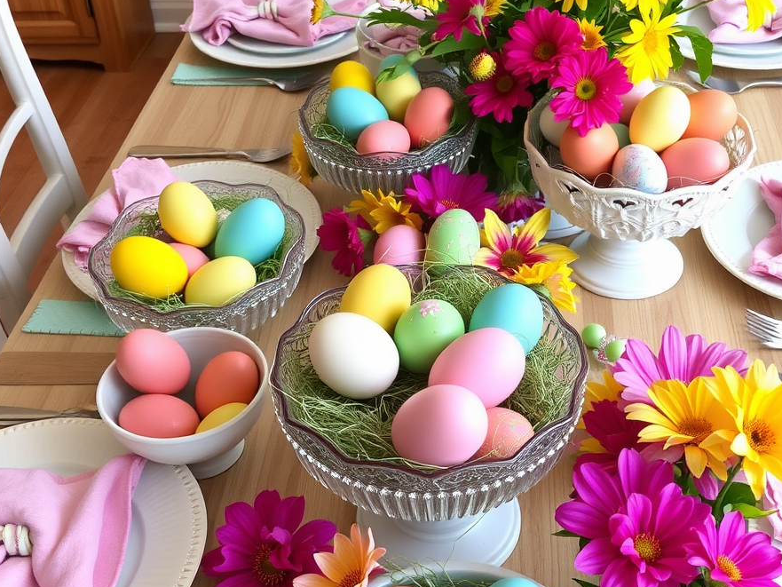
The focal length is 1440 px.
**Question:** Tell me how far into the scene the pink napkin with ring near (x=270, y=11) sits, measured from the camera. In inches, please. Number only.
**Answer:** 63.9

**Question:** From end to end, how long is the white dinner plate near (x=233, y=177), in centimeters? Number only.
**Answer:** 24.1

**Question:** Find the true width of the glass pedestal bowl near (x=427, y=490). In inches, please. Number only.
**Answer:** 7.2

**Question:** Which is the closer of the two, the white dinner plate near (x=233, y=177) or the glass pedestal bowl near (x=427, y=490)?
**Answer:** glass pedestal bowl

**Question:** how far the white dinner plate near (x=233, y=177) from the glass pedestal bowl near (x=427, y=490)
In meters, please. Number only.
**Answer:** 0.594

